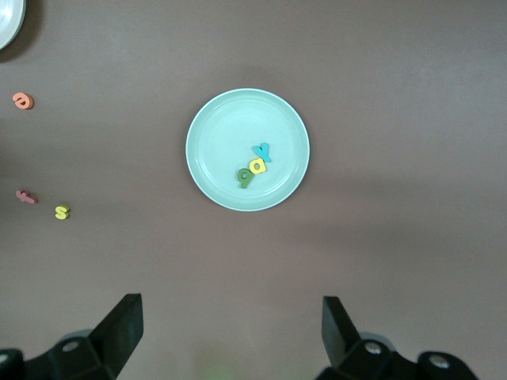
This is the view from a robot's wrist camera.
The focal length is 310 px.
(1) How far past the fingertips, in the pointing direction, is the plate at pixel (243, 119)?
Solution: 35.3cm
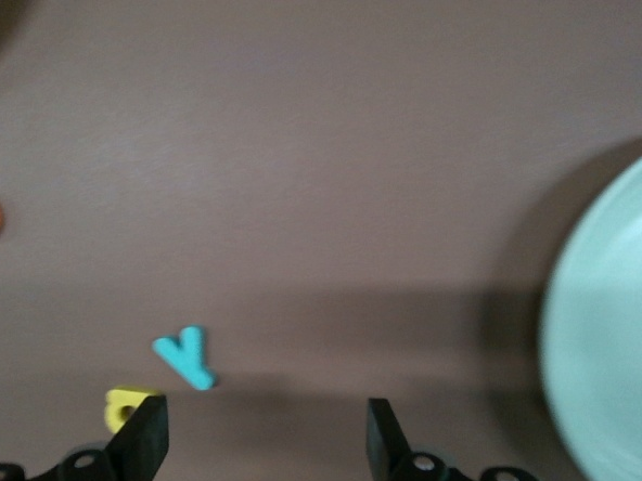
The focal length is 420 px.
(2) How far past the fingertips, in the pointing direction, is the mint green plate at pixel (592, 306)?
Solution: 3.5cm
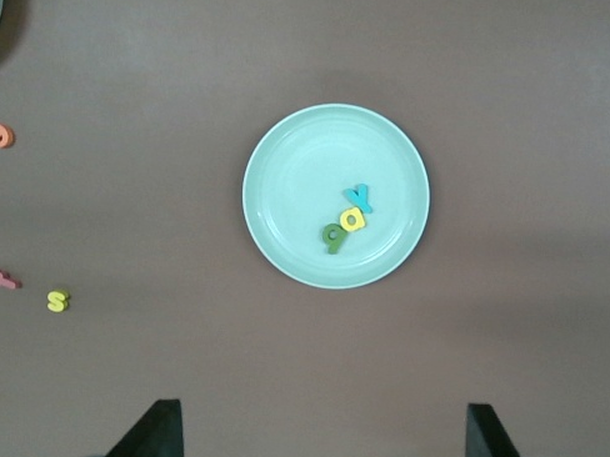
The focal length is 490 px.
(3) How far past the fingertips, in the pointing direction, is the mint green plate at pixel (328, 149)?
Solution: 37.6cm
